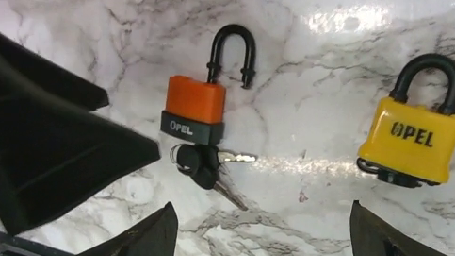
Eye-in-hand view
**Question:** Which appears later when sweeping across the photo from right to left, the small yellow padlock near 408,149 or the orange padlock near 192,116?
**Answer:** the orange padlock

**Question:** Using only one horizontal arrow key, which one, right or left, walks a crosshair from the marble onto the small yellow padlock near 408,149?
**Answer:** right

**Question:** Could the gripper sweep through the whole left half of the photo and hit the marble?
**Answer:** yes

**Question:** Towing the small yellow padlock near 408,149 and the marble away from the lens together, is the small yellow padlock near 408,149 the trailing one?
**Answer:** yes

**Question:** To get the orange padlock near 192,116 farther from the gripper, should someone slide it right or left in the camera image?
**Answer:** left

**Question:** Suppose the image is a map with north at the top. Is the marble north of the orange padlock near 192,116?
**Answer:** yes

